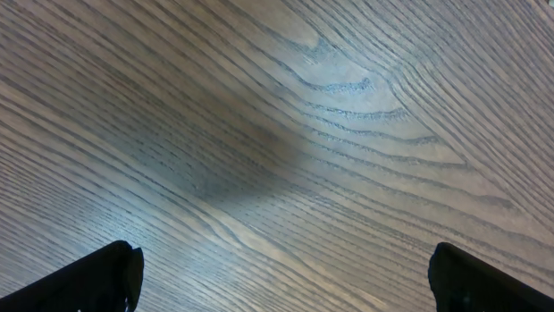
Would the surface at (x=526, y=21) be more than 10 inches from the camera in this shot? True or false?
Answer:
false
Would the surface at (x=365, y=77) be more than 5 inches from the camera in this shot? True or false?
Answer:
true
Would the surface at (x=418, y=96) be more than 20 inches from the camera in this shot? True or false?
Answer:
false
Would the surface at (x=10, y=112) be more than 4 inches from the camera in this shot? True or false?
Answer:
true
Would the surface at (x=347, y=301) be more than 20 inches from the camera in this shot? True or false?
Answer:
false
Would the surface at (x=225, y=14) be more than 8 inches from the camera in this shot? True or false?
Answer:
false
